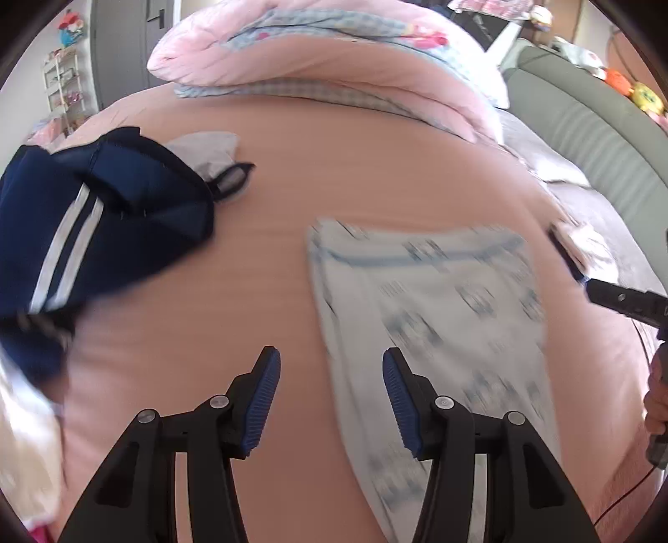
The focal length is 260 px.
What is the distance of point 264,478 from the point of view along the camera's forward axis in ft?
0.39

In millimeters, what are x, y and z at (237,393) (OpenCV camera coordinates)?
(-33, 39, 81)

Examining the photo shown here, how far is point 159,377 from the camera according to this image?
0.14 meters

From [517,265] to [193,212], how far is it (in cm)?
37.2

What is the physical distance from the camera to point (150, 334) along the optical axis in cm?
15.7

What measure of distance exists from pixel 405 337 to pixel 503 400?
0.341 ft

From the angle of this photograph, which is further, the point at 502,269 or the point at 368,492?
the point at 502,269

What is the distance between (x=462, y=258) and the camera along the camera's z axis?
246 mm

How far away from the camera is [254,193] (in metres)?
0.27

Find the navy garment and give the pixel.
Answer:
(104, 217)

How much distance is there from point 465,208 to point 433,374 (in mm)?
253

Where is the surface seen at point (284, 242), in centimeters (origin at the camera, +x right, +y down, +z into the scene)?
(-4.1, -3.9, 23.0)

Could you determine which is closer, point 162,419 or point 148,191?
point 162,419

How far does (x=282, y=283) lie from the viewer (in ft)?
0.66

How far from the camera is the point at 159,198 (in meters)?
0.19

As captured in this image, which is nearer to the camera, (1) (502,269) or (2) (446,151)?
(1) (502,269)

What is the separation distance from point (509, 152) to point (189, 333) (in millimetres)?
924

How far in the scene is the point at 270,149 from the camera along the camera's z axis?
1.086ft
